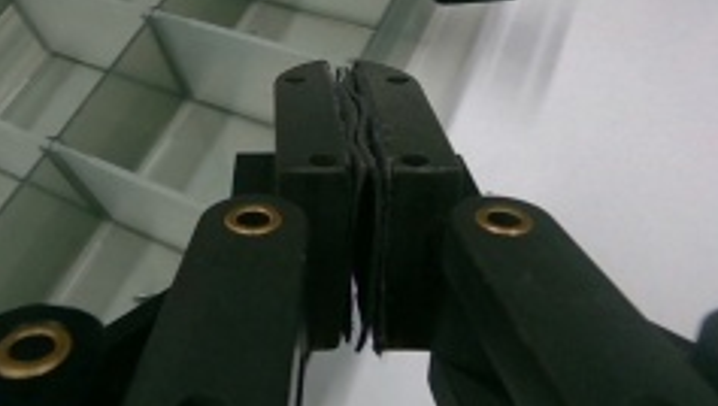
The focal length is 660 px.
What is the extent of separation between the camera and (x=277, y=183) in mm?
83

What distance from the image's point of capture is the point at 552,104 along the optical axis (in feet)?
0.67

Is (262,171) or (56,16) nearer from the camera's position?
(262,171)

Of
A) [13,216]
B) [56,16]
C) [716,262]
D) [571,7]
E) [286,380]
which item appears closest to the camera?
[286,380]

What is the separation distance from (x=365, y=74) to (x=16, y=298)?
0.12 m

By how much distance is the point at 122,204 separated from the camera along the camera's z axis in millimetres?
174

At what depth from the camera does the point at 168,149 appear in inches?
8.09

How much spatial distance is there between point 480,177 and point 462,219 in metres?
0.12

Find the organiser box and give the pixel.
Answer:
(110, 56)

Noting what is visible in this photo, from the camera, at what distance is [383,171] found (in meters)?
0.09

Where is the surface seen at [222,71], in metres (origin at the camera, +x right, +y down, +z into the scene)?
(-0.041, -0.039, 0.190)

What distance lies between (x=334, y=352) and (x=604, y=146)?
0.10 meters

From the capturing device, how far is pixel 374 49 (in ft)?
0.55

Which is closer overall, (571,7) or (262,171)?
(262,171)

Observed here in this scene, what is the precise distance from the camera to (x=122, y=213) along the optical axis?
0.18 m

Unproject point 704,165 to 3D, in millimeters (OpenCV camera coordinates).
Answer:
(95, -11, 192)

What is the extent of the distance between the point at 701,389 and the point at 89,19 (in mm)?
194

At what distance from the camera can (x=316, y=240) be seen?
8.5 centimetres
